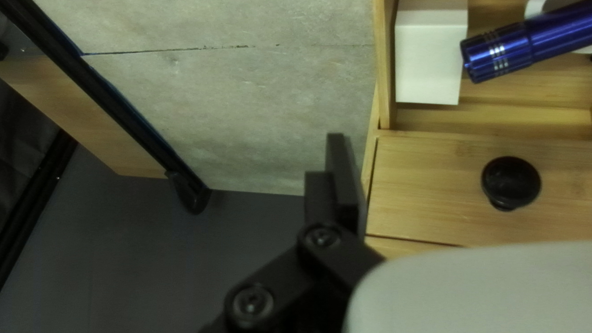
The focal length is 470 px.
- the round black knob at pixel (511, 183) width (real): 31 millimetres.
- depth of the round black knob at pixel (511, 183): 254 millimetres.
